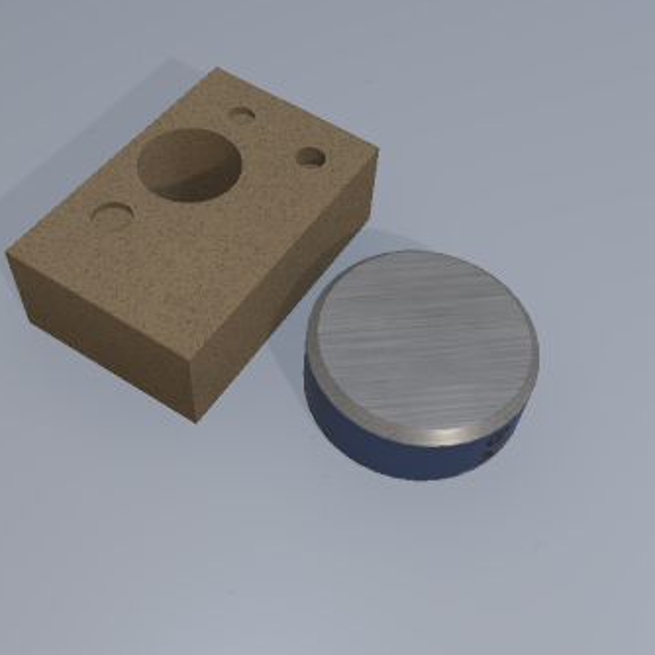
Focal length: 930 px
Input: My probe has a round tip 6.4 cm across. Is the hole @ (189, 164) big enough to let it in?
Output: Nope
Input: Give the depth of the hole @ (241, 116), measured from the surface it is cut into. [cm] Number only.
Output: 0.4
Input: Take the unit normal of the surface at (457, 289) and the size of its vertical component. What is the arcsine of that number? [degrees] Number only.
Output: 90
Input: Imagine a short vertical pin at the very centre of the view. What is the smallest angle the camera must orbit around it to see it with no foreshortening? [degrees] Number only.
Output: 55
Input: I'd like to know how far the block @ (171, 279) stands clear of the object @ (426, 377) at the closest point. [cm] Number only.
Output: 1.6
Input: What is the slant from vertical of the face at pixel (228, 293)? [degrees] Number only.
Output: 89
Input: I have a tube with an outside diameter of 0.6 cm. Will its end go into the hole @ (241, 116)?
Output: Yep
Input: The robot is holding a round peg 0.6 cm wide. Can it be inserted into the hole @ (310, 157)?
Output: Yep
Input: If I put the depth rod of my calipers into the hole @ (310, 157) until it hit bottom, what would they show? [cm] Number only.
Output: 0.9
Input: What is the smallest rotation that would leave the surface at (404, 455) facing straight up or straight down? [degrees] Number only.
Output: 90
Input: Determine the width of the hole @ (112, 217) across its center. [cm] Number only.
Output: 1.5
